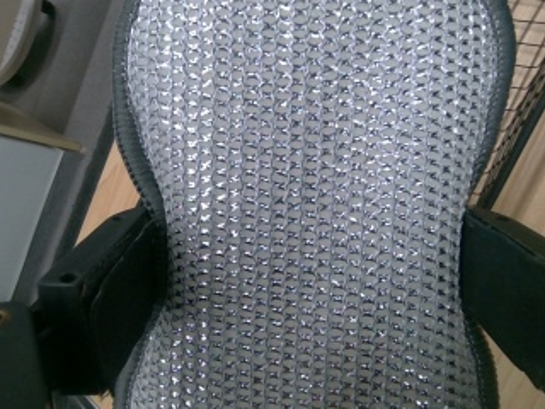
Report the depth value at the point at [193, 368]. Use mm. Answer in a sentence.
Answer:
The point at [193, 368] sits 83mm from the camera.
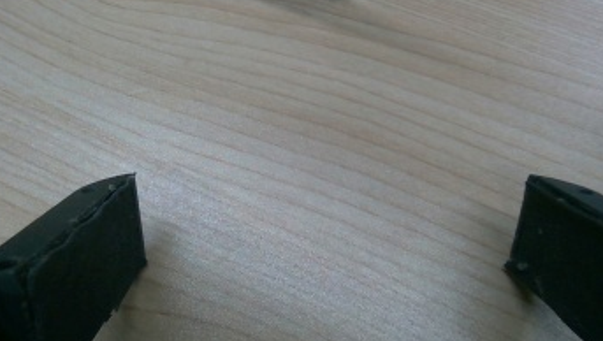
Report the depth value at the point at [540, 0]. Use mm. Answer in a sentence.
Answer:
The point at [540, 0] sits 172mm from the camera.
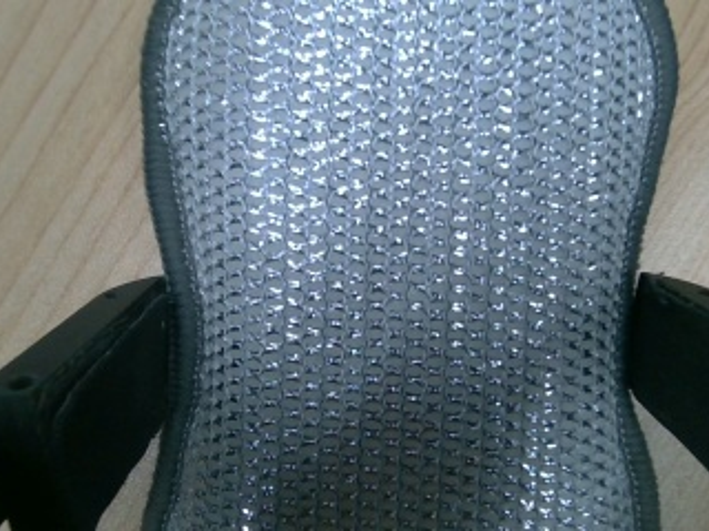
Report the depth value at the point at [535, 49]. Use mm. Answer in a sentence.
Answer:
The point at [535, 49] sits 80mm from the camera.
